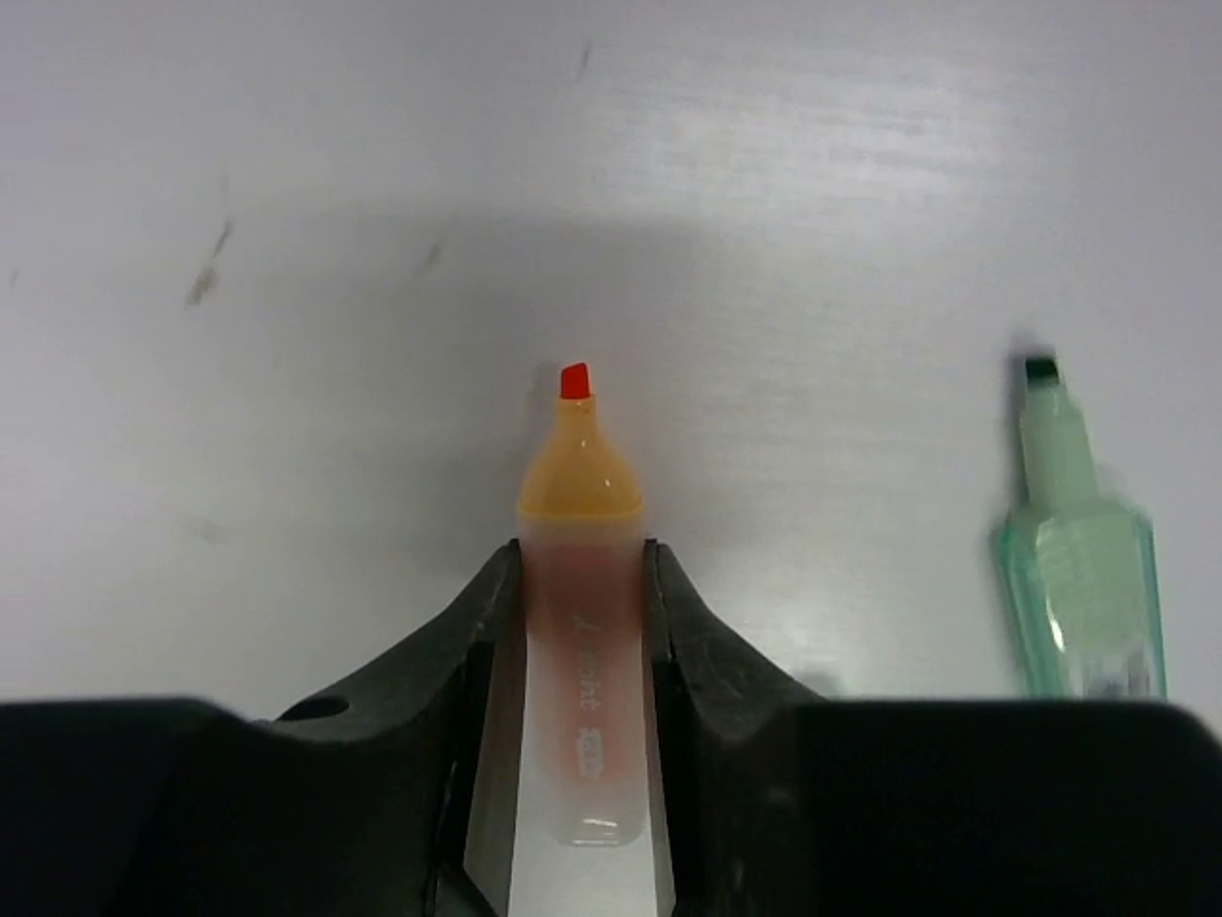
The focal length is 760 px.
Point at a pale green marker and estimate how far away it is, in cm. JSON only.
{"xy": [1075, 549], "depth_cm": 14.8}
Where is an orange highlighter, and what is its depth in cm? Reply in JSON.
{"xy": [579, 501], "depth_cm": 13.5}
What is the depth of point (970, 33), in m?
0.129
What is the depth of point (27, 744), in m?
0.034
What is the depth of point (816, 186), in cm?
13.7
